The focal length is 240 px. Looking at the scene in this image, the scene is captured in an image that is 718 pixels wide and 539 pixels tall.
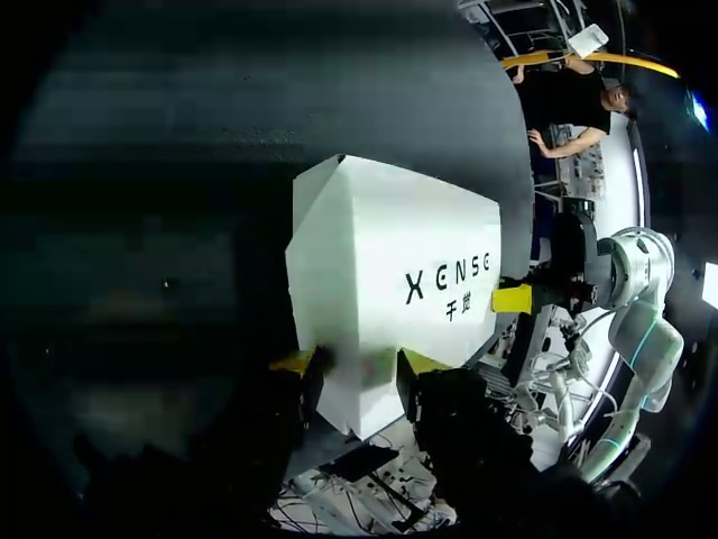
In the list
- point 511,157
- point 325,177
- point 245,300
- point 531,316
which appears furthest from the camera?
point 531,316

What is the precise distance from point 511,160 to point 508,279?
28.0cm

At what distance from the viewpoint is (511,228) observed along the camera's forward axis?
36.9 centimetres

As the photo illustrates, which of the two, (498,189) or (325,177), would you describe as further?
(498,189)

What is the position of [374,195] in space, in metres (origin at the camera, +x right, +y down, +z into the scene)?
(0.005, -0.026, 0.089)

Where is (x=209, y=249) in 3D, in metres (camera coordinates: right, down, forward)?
(-0.070, -0.007, 0.093)

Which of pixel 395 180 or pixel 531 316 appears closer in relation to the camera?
pixel 395 180

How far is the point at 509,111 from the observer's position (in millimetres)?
378

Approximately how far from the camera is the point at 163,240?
0.078m

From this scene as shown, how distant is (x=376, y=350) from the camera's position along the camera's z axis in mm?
98

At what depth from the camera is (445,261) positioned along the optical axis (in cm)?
12.7

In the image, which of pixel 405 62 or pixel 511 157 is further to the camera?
pixel 511 157

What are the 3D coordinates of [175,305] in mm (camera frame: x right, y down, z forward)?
(-86, 19, 84)

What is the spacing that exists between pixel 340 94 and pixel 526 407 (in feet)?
6.568

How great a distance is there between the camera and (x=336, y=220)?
0.087m

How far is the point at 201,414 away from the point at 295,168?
149 millimetres

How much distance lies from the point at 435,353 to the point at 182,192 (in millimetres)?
162

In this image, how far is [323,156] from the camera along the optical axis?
124 millimetres

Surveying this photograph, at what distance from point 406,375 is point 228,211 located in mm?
109

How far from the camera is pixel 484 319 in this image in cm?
19.0

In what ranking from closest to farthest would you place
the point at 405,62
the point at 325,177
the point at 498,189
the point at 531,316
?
1. the point at 325,177
2. the point at 405,62
3. the point at 498,189
4. the point at 531,316

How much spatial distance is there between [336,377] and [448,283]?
0.081m

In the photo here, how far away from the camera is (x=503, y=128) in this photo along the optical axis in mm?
331
